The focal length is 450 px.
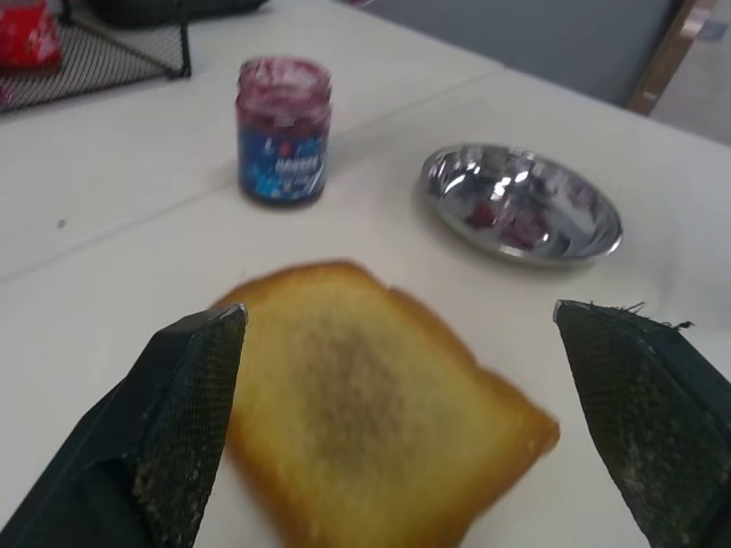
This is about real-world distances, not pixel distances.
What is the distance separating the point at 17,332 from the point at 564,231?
0.323 m

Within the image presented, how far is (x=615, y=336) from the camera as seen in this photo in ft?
0.254

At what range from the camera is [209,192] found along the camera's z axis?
297 mm

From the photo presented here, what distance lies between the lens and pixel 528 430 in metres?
0.176

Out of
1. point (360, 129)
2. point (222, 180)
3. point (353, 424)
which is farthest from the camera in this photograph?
point (360, 129)

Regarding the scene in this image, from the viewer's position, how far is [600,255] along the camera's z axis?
27.5cm

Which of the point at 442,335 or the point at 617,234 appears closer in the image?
the point at 442,335

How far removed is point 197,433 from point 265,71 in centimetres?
23.4

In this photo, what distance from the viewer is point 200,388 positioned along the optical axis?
75mm

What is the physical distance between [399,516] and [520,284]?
6.73 inches

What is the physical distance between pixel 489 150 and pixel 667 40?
0.874m

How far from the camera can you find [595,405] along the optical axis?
0.085m

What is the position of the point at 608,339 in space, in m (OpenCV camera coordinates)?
(0.043, 0.011, 0.079)

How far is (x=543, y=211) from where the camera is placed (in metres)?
0.332

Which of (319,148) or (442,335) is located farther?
(319,148)

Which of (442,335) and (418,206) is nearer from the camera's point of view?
(442,335)

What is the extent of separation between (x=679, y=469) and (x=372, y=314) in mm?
153

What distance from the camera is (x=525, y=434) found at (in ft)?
0.574

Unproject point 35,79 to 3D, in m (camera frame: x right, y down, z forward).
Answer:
(-0.277, -0.169, 0.377)

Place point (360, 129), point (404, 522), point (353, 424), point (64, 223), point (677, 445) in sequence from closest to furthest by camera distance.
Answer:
1. point (677, 445)
2. point (404, 522)
3. point (353, 424)
4. point (64, 223)
5. point (360, 129)

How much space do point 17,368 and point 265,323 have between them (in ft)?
0.337

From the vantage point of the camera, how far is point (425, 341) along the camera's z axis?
0.201 metres

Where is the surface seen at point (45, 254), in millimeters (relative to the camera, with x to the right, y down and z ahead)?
(-168, -13, 235)
